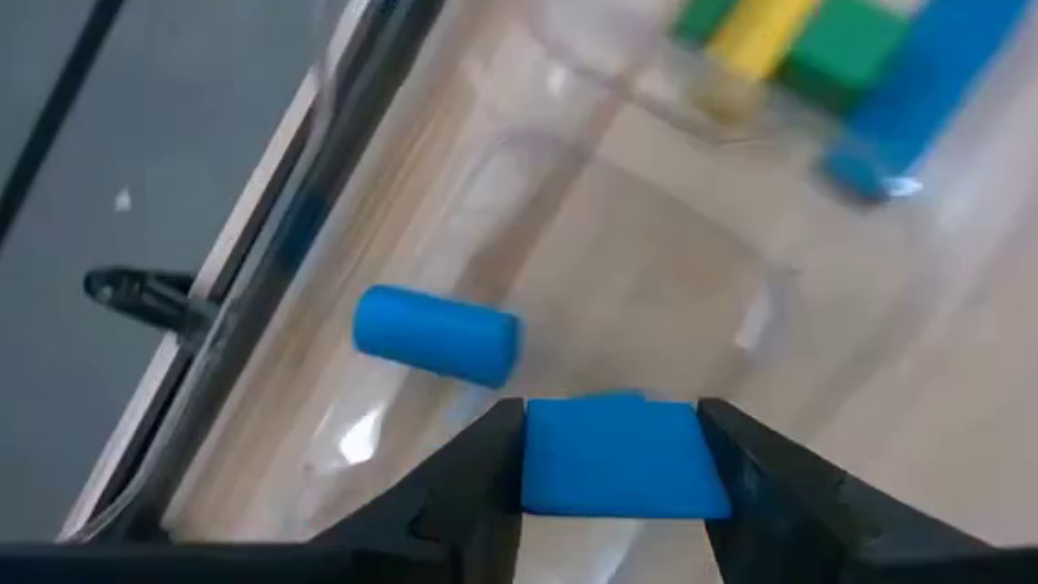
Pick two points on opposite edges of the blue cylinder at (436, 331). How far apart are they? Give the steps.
Actual size ≈ 3.0 cm
Endpoints: (427, 369), (445, 299)
Size in pixels = √((445 − 427)² + (369 − 299)²) = 72 px
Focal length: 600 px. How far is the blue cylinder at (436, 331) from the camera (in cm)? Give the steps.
Depth = focal length × actual size / size in pixels = 600 × 3.0 / 72 = 25.0 cm
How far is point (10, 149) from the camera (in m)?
1.472
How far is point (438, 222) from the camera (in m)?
0.263
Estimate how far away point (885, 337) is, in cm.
22.4
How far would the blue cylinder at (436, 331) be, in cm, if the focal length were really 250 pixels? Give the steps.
Depth = focal length × actual size / size in pixels = 250 × 3.0 / 72 = 10.4 cm
